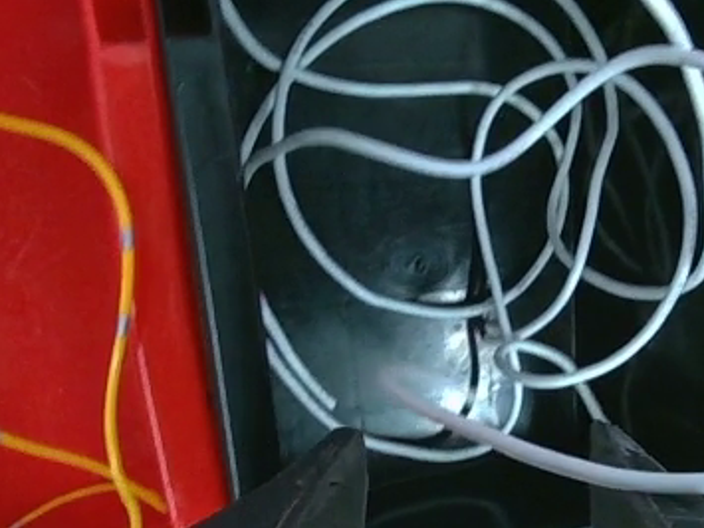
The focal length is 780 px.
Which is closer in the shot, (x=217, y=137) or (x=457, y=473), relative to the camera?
(x=217, y=137)

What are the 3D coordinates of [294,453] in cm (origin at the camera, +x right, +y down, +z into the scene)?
(-1.6, 5.3, 21.8)

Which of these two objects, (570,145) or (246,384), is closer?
(246,384)

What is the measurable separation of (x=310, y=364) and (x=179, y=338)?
8.4cm

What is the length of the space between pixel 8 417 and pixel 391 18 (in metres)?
0.140

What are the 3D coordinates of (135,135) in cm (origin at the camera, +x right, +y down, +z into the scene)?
(-3.3, -2.0, 13.0)

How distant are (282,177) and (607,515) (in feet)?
0.391

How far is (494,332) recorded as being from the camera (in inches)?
8.87

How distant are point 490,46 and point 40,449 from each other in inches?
6.22

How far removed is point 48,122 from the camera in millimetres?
198

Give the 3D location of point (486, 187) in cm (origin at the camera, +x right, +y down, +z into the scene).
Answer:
(3.8, -2.2, 22.1)

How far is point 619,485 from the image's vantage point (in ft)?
0.349

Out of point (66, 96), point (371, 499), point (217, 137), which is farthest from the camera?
point (371, 499)

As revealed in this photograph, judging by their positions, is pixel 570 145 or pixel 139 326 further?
pixel 570 145

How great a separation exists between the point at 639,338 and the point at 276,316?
3.75 inches

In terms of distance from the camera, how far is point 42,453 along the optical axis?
0.206 m

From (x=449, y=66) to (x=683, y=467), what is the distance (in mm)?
122

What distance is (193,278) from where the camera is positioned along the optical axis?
13.6 cm

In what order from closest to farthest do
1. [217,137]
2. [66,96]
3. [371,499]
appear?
[217,137], [66,96], [371,499]

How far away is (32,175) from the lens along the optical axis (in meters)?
0.199

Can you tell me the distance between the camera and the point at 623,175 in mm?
197

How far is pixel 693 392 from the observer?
0.582 ft

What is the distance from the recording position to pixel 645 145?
0.184 meters
